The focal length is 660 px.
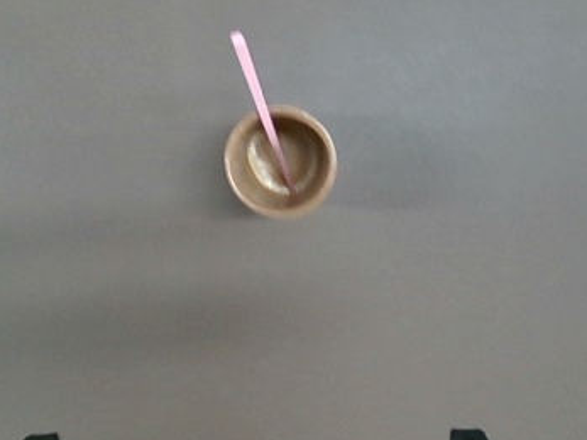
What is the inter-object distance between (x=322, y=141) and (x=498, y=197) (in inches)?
7.75

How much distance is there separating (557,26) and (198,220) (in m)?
0.367

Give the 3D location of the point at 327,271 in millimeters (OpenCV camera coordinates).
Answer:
(31, 47, 609)

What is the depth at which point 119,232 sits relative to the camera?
60.8 centimetres

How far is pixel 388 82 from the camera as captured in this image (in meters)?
0.584

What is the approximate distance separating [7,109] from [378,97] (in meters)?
0.336

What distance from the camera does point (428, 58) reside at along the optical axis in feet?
1.902

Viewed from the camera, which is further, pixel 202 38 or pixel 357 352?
pixel 357 352

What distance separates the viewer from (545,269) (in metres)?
0.604

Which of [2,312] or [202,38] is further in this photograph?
[2,312]

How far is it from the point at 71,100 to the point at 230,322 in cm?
25.0

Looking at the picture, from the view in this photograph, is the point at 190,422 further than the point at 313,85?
Yes

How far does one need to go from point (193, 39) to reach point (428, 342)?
0.352m

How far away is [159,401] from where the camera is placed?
629 mm

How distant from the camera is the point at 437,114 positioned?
58.7cm

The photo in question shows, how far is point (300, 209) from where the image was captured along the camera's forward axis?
0.489 m

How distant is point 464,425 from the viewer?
0.626 m

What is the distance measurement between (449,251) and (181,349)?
26.6 cm

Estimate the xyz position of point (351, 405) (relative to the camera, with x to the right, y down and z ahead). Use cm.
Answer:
(5.5, 17.6, 62.6)

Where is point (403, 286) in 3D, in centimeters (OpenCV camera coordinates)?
(10.2, 6.2, 61.0)

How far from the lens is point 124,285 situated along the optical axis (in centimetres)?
61.4
